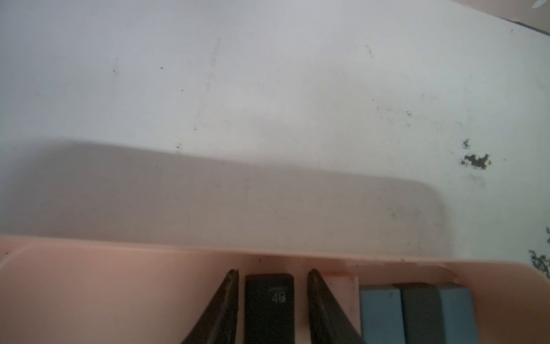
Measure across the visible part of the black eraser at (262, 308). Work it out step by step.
Actual size: about 2.3 cm
Edges: (244, 308), (294, 308)
Size in the image = 294 - 244 = 50 px
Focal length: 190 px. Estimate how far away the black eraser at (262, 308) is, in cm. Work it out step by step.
Distance from the camera = focal length * actual size / size in the image = 190 * 2.3 / 50 = 8.7 cm
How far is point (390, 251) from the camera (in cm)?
12.1
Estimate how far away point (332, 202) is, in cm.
12.0
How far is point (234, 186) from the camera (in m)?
0.111
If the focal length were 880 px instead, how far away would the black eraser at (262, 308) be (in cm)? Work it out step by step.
Distance from the camera = focal length * actual size / size in the image = 880 * 2.3 / 50 = 40.5 cm
